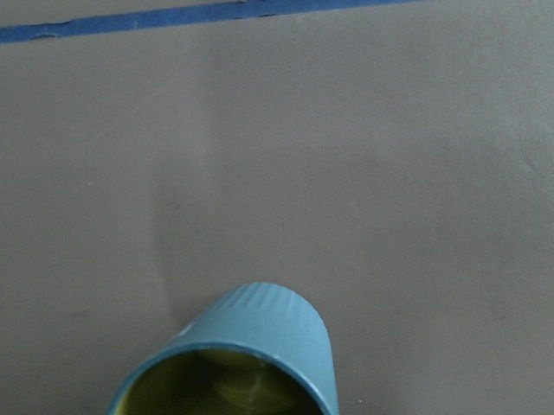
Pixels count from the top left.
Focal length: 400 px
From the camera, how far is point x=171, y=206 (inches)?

9.2

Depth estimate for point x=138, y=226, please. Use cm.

23.6

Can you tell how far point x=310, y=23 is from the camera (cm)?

22.3

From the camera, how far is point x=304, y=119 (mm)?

225

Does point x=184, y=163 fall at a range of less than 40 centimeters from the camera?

Yes.

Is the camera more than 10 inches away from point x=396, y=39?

No.

